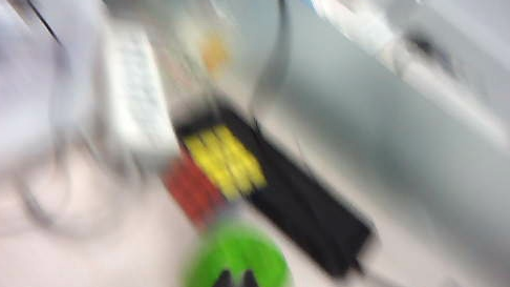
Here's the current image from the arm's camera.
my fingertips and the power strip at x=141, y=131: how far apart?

36.3 centimeters.

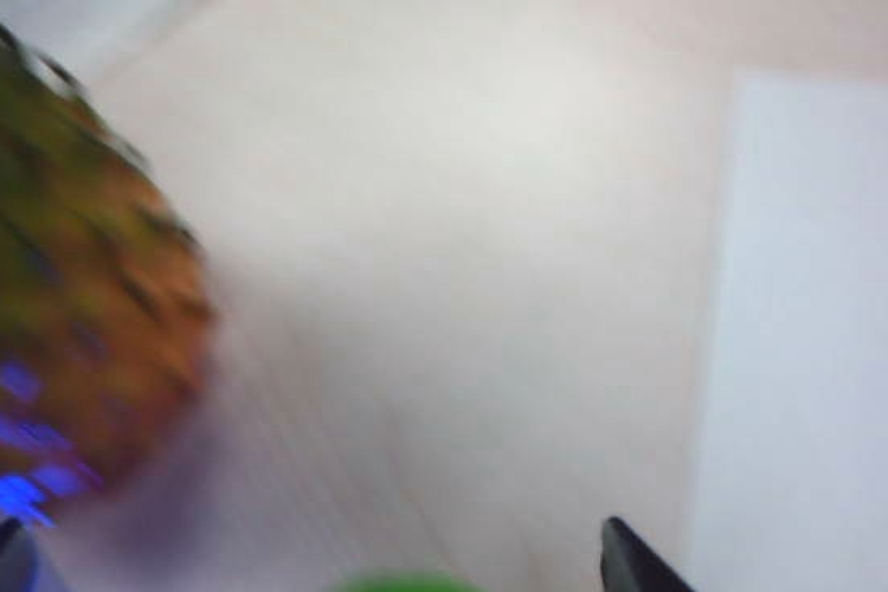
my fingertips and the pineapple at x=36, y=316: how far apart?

8.5 centimeters.

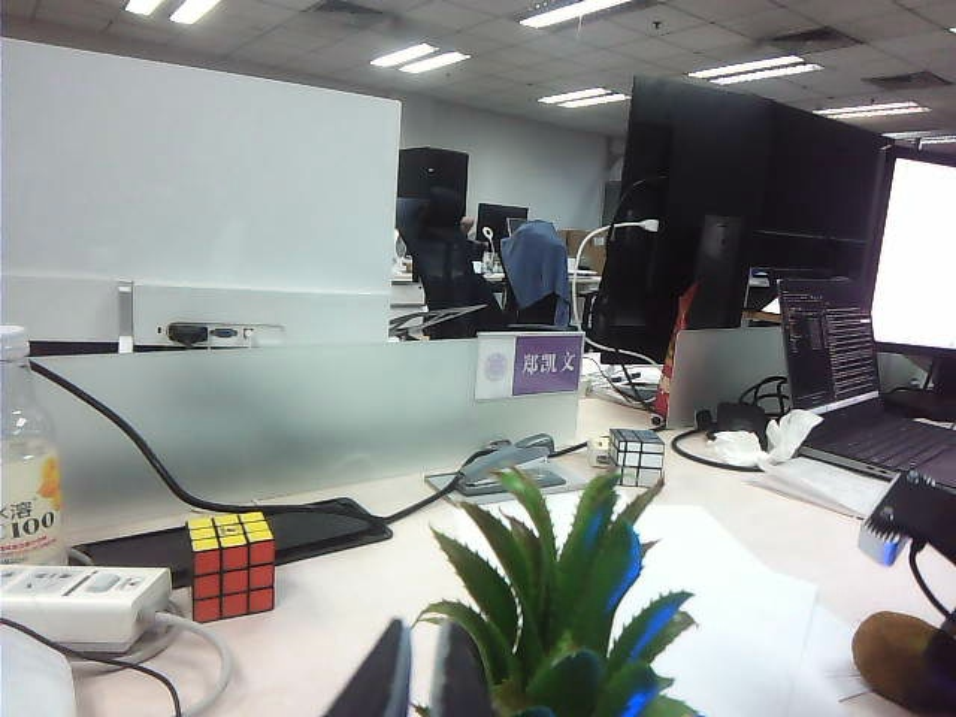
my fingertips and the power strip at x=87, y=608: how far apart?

43.8 centimeters.

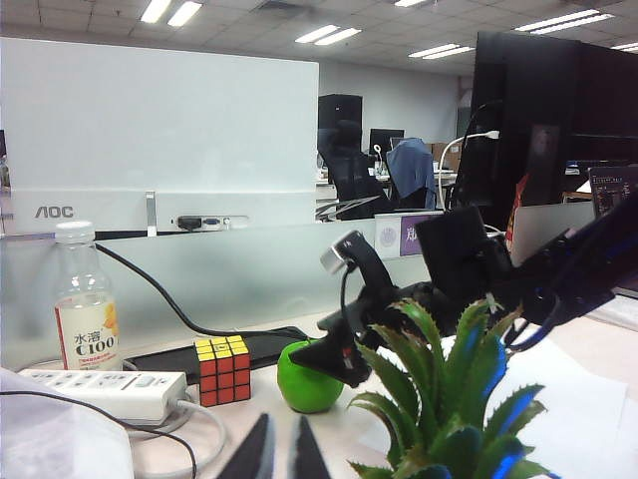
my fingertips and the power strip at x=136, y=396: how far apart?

42.6 centimeters.

